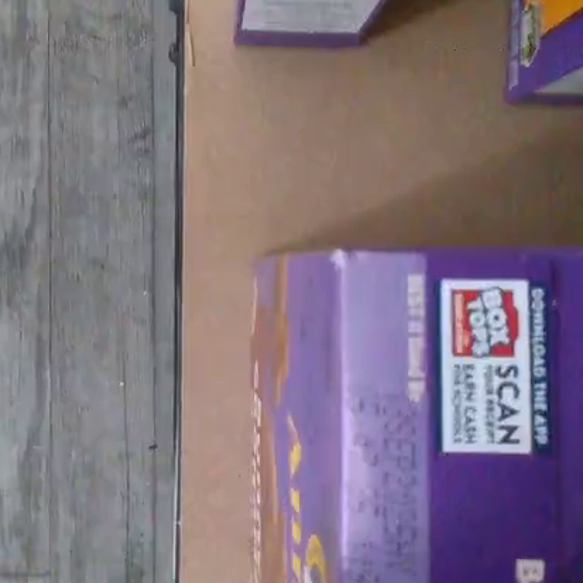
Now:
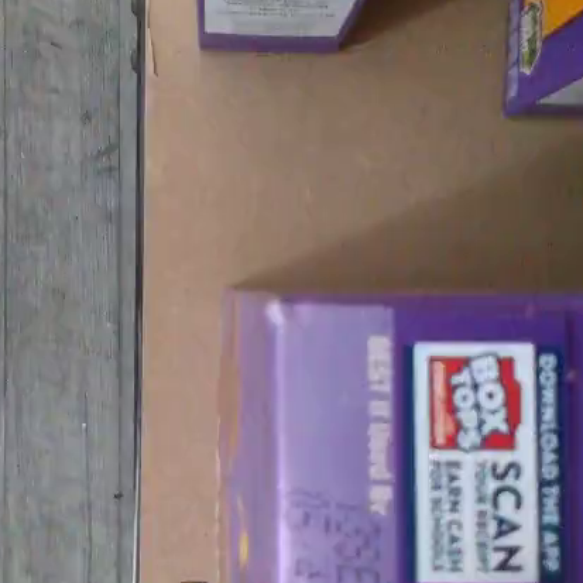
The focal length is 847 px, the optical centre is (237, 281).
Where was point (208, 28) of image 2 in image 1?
[244, 26]
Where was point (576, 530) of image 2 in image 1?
[559, 414]
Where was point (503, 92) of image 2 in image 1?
[505, 81]
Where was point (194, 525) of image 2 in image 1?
[227, 468]
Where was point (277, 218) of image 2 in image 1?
[302, 194]
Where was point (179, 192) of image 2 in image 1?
[214, 171]
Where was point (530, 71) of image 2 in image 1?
[529, 63]
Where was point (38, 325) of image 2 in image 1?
[80, 292]
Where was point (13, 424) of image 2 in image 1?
[57, 382]
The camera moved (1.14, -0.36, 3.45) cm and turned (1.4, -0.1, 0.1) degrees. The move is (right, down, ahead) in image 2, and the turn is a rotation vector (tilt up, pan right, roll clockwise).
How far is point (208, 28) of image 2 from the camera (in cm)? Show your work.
Match in image 1: (244, 26)
Lens distortion: small
With the camera's turn undone = (244, 26) rotated by (-1.4, 0.1, -0.1) degrees = (245, 48)
Shift in x = 245 - 208 = 37 px
Pixels from centre = 245 - 237 = 8 px
Depth = (focal length · move right - pixels from centre · move ahead) / shift = (847 · 1.14 - 8 · 3.45) / 37 = (965.58 - 27.6) / 37 = 937.98 / 37 = 25.4 cm
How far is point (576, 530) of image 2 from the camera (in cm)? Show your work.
Match in image 1: (559, 414)
Lens distortion: small
With the camera's turn undone = (559, 414) rotated by (-1.4, 0.1, -0.1) degrees = (562, 435)
Shift in y = 435 - 530 = -95 px
Pixels from centre = 435 - 281 = 154 px
Depth = (focal length · move down - pixels from centre · move ahead) / shift = (847 · (-0.36) - 154 · 3.45) / (-95) = (-304.92 - 531.3) / (-95) = -836.22 / (-95) = 8.8 cm
